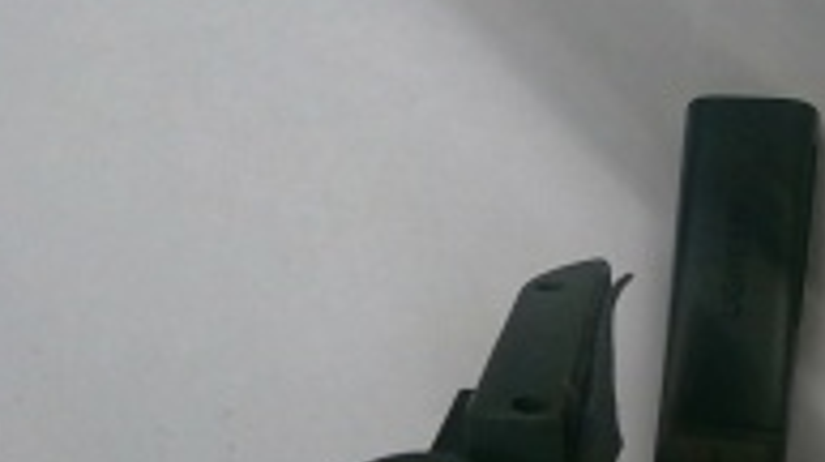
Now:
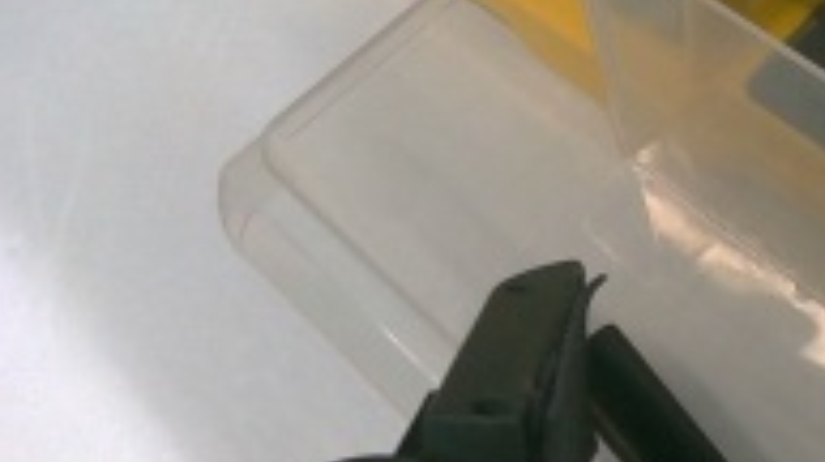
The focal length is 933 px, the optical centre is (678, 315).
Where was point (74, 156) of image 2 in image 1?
out of view
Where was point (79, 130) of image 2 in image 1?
out of view
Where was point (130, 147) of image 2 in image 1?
out of view
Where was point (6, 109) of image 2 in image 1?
out of view
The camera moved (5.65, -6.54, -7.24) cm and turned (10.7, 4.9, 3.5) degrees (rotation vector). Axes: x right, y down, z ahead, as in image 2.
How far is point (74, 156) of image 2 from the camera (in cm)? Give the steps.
Same point in image 1: out of view, so can't triangulate
Depth ≈ 27.0 cm
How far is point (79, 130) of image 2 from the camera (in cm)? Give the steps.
Same point in image 1: out of view, so can't triangulate
Depth ≈ 27.4 cm
